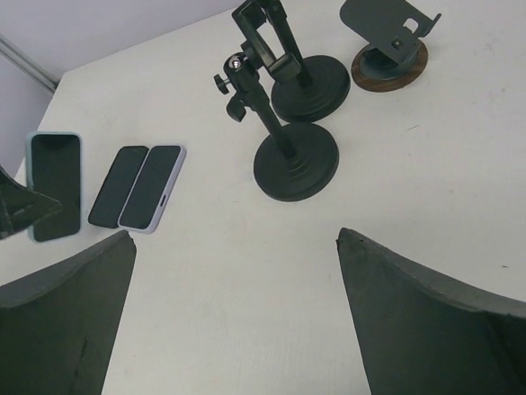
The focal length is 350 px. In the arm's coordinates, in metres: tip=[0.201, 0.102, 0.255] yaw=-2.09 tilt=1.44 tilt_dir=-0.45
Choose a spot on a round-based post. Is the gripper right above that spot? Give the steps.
Round-based post: pixel (297, 159)
Going straight down, the gripper lands at: (350, 330)
Offset right in the image: about -0.030 m
Offset up in the image: about 0.199 m
Image right, in the arm's axes = (cos(yaw), sin(yaw)) = (cos(-2.09), sin(-2.09)) = (-0.496, -0.868)
Image up, in the arm's axes = (-sin(yaw), cos(yaw)) = (0.868, -0.496)
Move = offset right * image right + offset up * image up = -0.030 * (-0.496, -0.868) + 0.199 * (0.868, -0.496) = (0.188, -0.073) m
Goal = tip + move = (0.201, 0.102) + (0.188, -0.073) = (0.389, 0.029) m
Distance to move = sqrt(0.188^2 + (-0.073)^2) = 0.202 m
Lined up (within 0.02 m)? 0.202 >= 0.02, so no
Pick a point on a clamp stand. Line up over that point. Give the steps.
Clamp stand: pixel (310, 85)
Going straight down, the gripper lands at: (350, 330)
Offset right in the image: about 0.000 m
Offset up in the image: about 0.316 m
Image right, in the arm's axes = (cos(yaw), sin(yaw)) = (cos(-2.09), sin(-2.09)) = (-0.496, -0.868)
Image up, in the arm's axes = (-sin(yaw), cos(yaw)) = (0.868, -0.496)
Move = offset right * image right + offset up * image up = 0.000 * (-0.496, -0.868) + 0.316 * (0.868, -0.496) = (0.274, -0.157) m
Goal = tip + move = (0.201, 0.102) + (0.274, -0.157) = (0.475, -0.055) m
Distance to move = sqrt(0.274^2 + (-0.157)^2) = 0.316 m
Lined up before the move (within 0.02 m)? 0.316 >= 0.02, so no
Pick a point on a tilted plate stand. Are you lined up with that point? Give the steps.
Tilted plate stand: pixel (391, 39)
Going straight down, the gripper lands at: (350, 330)
Offset right in the image: about 0.107 m
Offset up in the image: about 0.297 m
Image right, in the arm's axes = (cos(yaw), sin(yaw)) = (cos(-2.09), sin(-2.09)) = (-0.496, -0.868)
Image up, in the arm's axes = (-sin(yaw), cos(yaw)) = (0.868, -0.496)
Move = offset right * image right + offset up * image up = 0.107 * (-0.496, -0.868) + 0.297 * (0.868, -0.496) = (0.205, -0.240) m
Goal = tip + move = (0.201, 0.102) + (0.205, -0.240) = (0.406, -0.138) m
Distance to move = sqrt(0.205^2 + (-0.240)^2) = 0.316 m
Lined up (within 0.02 m)? 0.316 >= 0.02, so no
